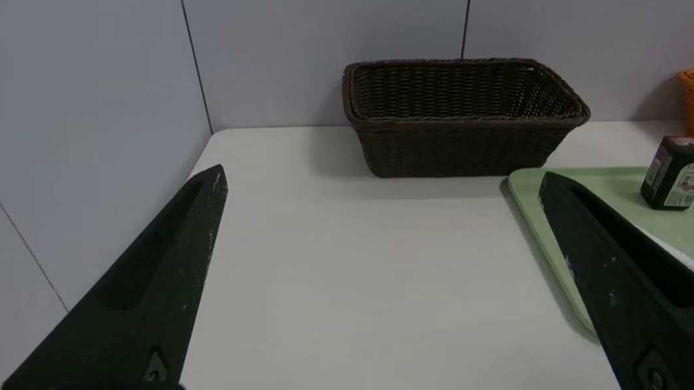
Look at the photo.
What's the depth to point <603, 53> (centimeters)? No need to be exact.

About 63 centimeters.

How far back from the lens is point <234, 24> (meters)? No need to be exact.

About 0.61 meters.

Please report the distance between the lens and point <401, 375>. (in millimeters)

About 340 millimeters.

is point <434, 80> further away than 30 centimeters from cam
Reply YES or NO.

YES.

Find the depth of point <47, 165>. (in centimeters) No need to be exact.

About 34 centimeters.

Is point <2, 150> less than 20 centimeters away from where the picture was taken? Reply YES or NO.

NO.

